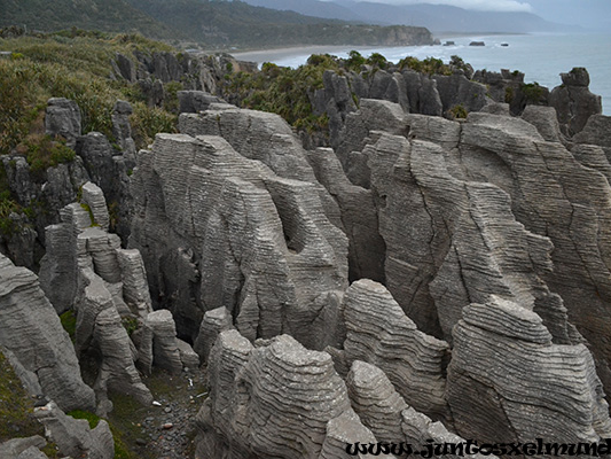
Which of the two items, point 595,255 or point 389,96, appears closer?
point 595,255

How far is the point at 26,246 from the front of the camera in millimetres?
27026

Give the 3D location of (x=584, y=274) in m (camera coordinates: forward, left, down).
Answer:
(16.47, -8.90, 1.45)

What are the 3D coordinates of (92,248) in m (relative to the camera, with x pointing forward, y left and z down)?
(17.64, 7.12, 0.63)

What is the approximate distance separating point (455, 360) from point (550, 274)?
7.39 m

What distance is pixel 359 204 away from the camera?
66.9 ft

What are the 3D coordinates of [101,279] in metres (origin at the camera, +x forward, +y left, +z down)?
(16.61, 6.41, 1.57)

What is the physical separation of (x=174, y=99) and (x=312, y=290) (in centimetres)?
5167

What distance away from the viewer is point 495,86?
49.4 meters

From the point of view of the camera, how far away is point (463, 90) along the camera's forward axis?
43706mm

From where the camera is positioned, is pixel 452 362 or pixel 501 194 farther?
pixel 501 194

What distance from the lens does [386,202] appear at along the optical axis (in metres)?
18.6

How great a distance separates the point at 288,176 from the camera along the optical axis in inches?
754

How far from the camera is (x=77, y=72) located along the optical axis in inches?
2012

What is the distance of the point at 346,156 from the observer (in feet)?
86.1

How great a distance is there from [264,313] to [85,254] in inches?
254

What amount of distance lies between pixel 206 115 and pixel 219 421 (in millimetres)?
13334

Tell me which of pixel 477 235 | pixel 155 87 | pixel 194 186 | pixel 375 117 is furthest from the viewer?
pixel 155 87

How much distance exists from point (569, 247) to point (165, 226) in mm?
14434

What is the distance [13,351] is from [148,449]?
4248mm

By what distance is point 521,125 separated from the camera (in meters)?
19.7

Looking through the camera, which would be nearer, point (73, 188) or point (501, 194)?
point (501, 194)

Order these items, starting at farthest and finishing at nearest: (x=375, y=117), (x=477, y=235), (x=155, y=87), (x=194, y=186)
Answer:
(x=155, y=87) > (x=375, y=117) > (x=194, y=186) > (x=477, y=235)
